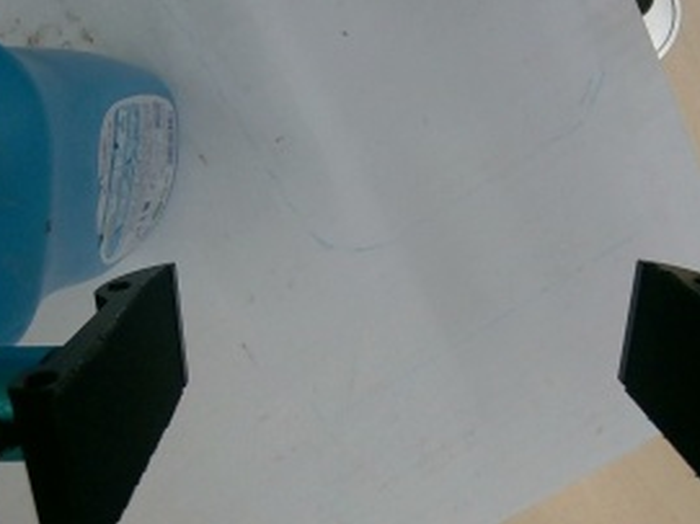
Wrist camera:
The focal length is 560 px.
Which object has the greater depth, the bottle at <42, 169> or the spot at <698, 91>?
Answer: My answer is the spot at <698, 91>.
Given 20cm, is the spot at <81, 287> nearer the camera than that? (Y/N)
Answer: N
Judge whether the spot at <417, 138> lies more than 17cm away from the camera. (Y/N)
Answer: Y
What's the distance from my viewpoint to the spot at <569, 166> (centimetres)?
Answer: The spot at <569, 166> sits about 30.4cm away.
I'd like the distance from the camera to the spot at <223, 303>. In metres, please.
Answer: The depth is 0.303m.
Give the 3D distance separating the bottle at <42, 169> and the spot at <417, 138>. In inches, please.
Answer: approx 7.8in
